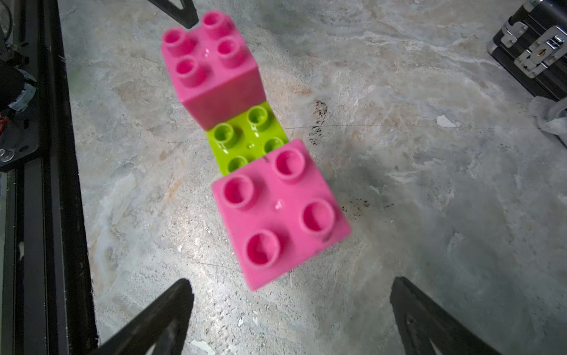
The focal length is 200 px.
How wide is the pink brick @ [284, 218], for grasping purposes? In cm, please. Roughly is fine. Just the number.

3

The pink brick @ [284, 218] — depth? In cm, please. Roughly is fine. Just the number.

6

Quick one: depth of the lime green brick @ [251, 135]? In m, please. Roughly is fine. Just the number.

0.09

